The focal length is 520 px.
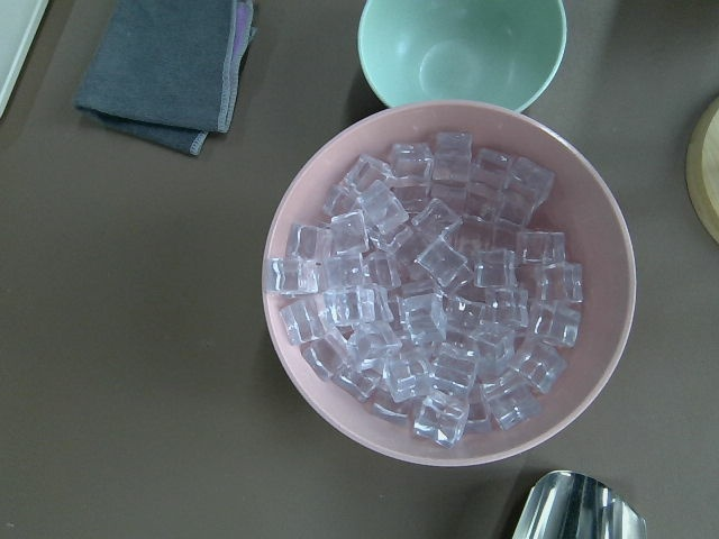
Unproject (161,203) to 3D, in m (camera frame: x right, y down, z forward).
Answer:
(-0.159, -0.051, 0.414)

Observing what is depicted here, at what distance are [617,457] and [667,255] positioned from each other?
14.1 cm

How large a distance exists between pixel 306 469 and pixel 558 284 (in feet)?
0.705

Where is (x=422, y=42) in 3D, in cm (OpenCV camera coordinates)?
(4.6, -16.8, 38.7)

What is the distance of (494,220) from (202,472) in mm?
274

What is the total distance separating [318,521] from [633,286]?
25.8 centimetres

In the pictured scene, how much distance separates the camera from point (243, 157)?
1.348ft

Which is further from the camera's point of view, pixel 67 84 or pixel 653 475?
pixel 67 84

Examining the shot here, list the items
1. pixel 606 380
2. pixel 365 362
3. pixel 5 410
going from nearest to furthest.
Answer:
pixel 606 380 < pixel 365 362 < pixel 5 410

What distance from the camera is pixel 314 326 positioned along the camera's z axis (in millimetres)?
302

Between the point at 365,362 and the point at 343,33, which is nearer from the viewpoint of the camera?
the point at 365,362

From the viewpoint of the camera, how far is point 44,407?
0.403 m

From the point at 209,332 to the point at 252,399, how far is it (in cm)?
6.0

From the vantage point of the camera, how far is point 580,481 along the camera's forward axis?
1.104 ft

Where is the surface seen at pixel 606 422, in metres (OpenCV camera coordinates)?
(0.164, 0.104, 0.347)

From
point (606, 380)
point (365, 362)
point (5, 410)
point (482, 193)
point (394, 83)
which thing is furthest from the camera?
point (5, 410)

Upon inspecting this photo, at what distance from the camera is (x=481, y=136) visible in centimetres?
31.6

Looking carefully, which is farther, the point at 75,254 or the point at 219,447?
the point at 75,254

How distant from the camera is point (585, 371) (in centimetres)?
27.9

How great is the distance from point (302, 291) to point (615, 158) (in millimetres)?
245

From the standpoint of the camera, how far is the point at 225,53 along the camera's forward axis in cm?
41.3

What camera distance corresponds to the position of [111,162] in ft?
1.395

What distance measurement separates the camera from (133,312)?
405 millimetres
